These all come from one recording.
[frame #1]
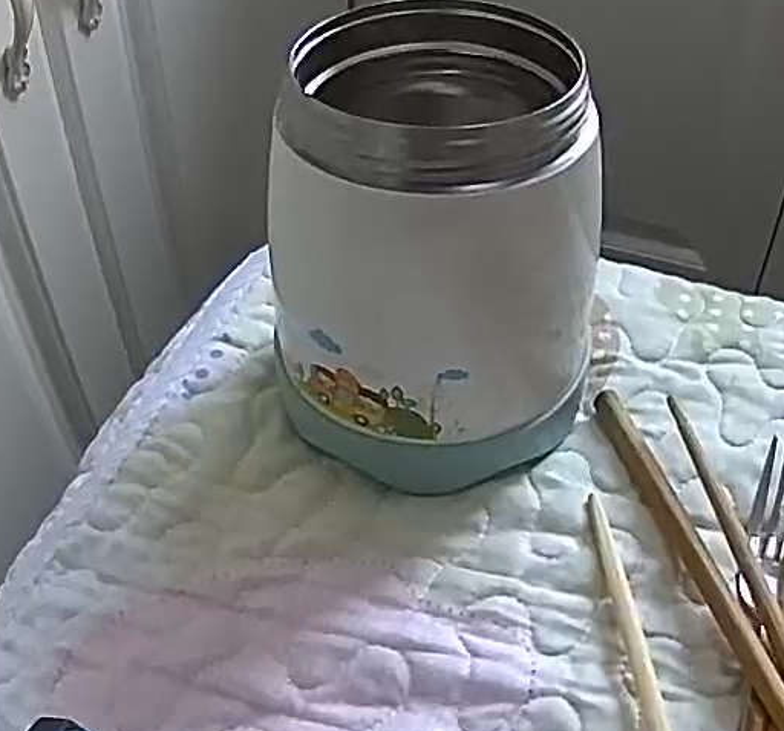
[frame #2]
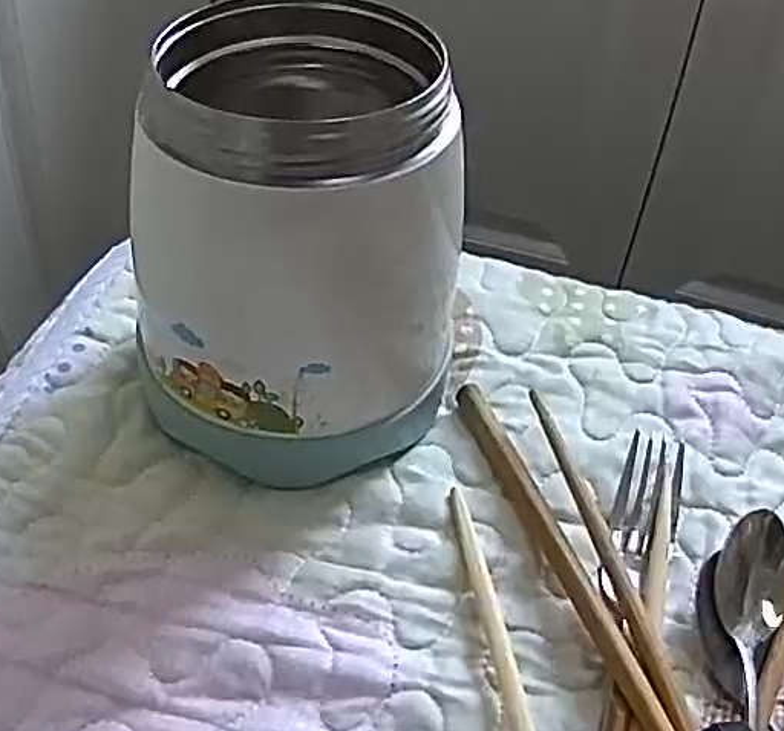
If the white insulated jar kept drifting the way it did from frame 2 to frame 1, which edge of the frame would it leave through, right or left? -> Right
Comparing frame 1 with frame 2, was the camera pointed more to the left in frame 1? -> Yes
